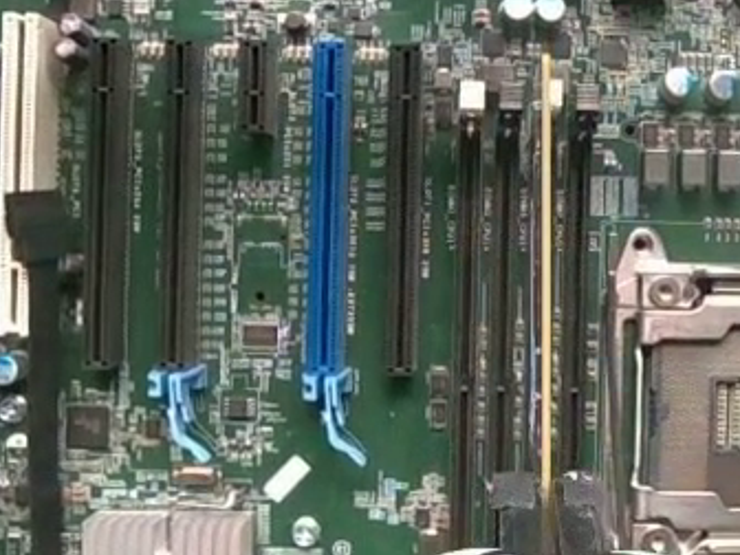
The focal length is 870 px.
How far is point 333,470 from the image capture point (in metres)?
0.250

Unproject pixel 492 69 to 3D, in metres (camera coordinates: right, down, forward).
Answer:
(0.034, -0.058, 0.235)

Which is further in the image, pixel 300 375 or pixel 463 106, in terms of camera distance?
pixel 300 375

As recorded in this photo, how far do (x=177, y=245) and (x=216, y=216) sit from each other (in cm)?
1.4

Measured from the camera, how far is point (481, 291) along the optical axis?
241mm

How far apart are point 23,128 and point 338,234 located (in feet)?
0.285

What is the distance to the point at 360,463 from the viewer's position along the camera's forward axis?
23.3 centimetres

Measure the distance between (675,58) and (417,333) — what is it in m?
0.107

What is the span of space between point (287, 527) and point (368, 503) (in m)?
0.024

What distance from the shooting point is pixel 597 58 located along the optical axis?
0.775 ft

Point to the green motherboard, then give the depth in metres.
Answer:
[258,241], 0.249 metres

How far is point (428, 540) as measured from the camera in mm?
248

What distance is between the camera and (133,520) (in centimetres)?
25.0

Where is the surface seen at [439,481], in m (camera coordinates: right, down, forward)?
(0.020, 0.057, 0.247)

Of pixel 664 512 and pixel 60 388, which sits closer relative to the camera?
pixel 664 512

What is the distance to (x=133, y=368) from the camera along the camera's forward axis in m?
0.255

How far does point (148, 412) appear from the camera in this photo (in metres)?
0.255

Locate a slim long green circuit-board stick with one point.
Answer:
(549,285)
